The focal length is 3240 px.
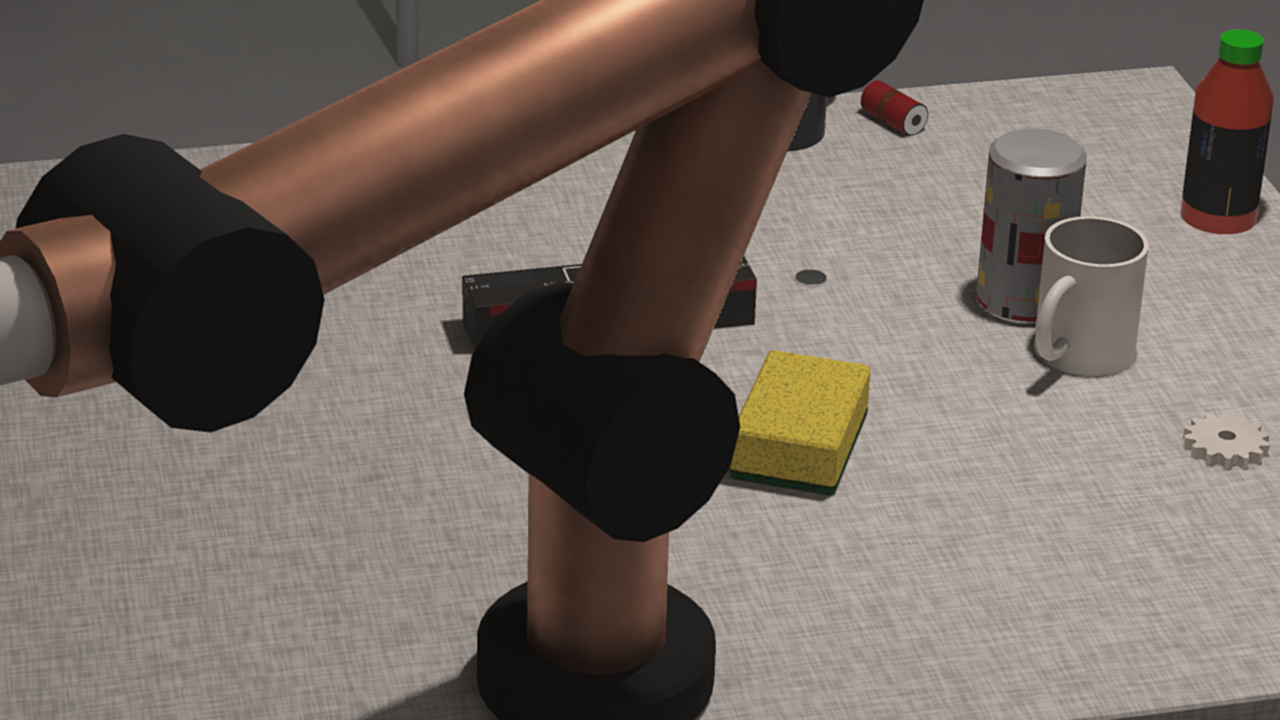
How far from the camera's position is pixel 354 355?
216.9 centimetres

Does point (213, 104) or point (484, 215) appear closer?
point (484, 215)

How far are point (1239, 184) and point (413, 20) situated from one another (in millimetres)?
1869

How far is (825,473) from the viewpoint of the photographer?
6.658ft

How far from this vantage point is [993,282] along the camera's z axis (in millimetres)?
2216

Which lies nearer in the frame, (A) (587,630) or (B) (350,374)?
(A) (587,630)

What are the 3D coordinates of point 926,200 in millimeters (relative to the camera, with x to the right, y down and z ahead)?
(210, -117, 2376)

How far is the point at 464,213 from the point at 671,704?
35.8cm

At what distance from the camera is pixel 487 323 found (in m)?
2.164

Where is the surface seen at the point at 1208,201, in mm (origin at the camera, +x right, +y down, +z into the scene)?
(410, -114, 2333)

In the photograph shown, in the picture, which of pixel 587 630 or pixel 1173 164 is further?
pixel 1173 164

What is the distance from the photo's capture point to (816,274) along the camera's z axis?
2.274 meters

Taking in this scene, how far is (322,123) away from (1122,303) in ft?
2.492

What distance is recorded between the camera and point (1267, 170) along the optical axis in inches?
152.69

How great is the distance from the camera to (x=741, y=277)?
219.7 centimetres

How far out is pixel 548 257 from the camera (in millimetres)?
2290

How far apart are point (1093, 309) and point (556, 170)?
622 mm

